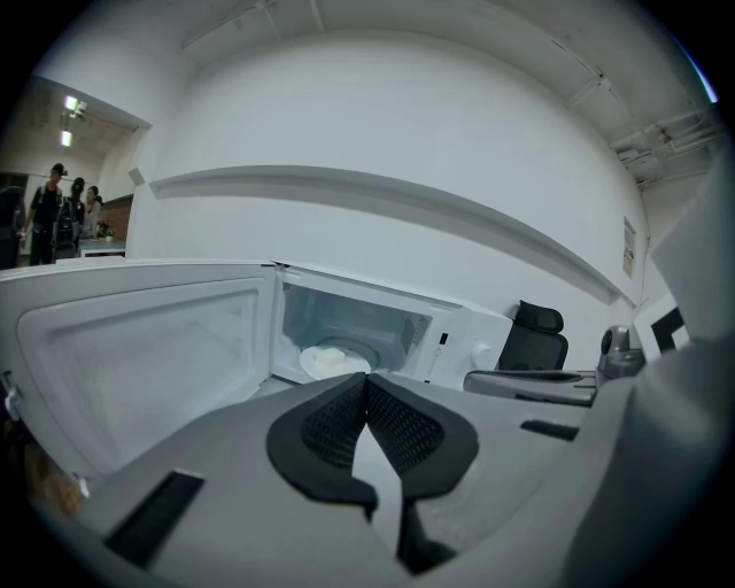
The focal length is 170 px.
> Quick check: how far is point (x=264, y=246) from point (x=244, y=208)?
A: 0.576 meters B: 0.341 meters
B
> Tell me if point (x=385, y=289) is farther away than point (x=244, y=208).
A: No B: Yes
A
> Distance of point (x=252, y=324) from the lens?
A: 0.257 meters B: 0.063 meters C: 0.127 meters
A
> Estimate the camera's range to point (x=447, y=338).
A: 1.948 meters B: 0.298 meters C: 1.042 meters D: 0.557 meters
B
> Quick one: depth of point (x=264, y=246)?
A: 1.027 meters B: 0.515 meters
A
